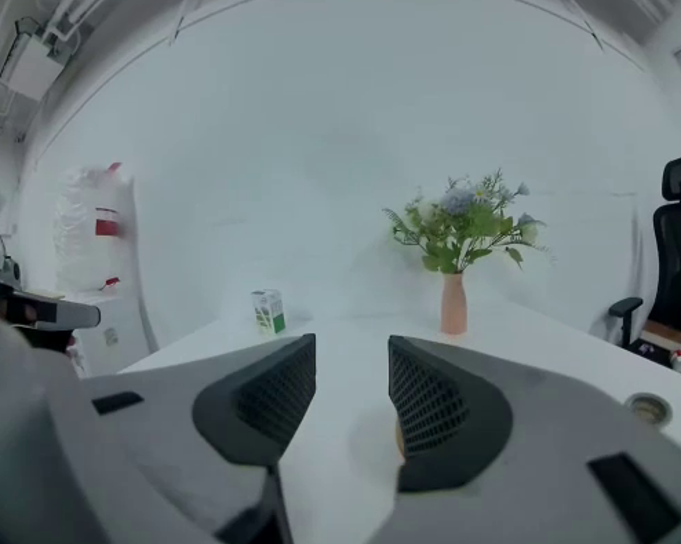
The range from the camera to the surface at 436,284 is 0.55 meters.
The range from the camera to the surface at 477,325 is 0.42 meters.
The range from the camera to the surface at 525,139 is 0.44 meters.
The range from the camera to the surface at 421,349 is 0.10 meters.
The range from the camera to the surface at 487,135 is 0.46 meters.
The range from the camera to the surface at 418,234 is 0.44 meters.
